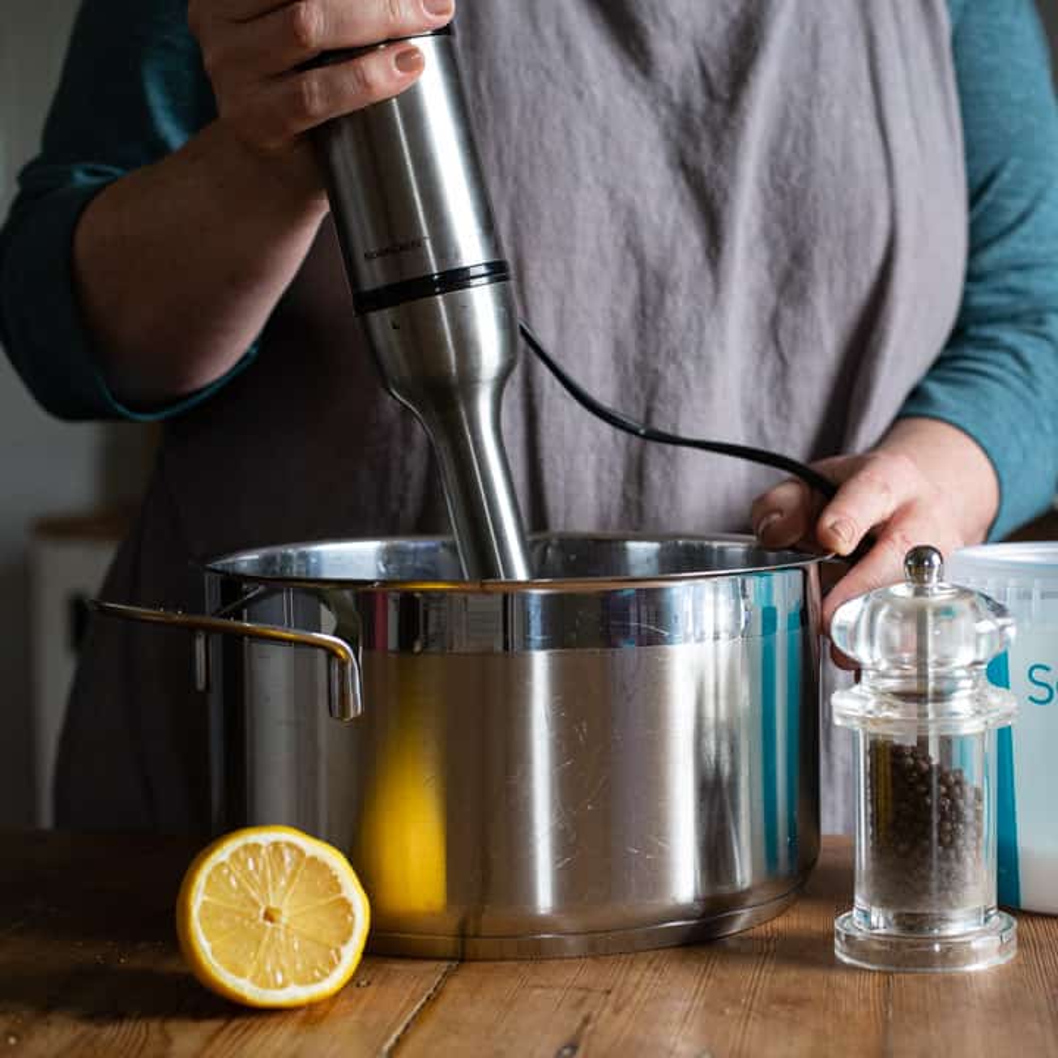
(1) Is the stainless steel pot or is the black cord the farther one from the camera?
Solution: The black cord is further away.
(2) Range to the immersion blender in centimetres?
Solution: It's about 94.8 centimeters away.
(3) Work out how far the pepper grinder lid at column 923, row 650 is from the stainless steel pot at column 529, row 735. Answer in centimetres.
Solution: They're about 14.3 centimeters apart.
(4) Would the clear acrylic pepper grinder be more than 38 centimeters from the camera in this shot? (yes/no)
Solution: Yes.
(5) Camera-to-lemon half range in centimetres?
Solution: The lemon half sits about 90.0 centimeters away.
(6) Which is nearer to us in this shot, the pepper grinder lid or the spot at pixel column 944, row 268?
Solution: The pepper grinder lid, it seems.
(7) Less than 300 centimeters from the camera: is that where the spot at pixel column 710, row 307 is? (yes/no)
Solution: Yes.
